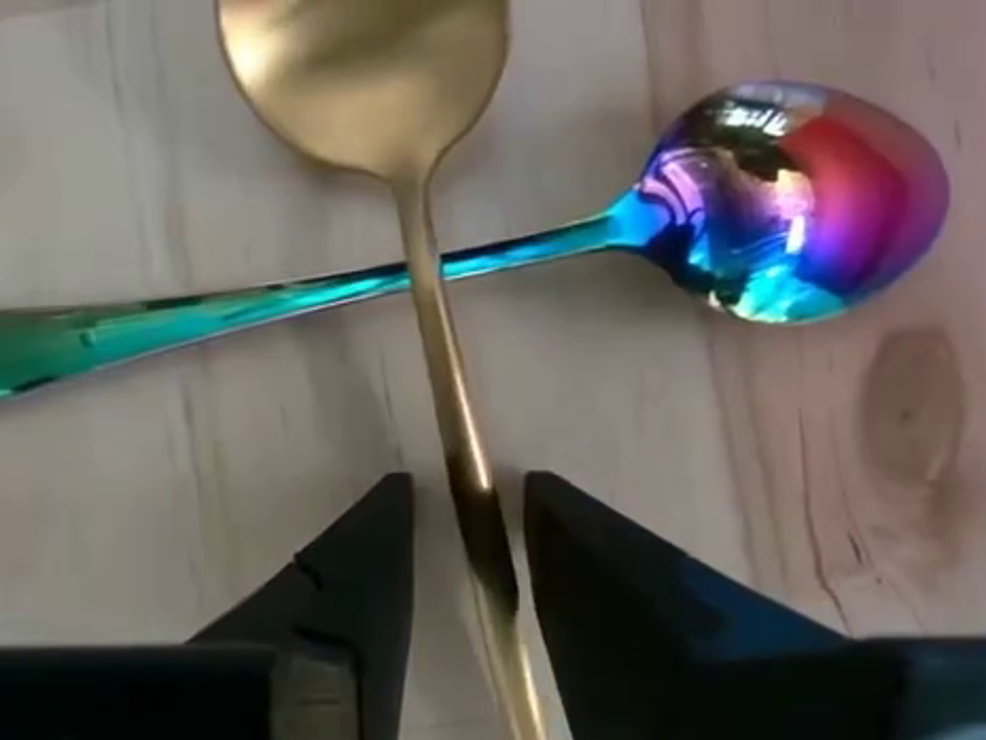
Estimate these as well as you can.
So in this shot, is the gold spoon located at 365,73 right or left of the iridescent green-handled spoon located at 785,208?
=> left
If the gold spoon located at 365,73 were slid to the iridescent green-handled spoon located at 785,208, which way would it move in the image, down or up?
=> down
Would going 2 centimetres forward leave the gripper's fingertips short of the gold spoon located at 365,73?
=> no
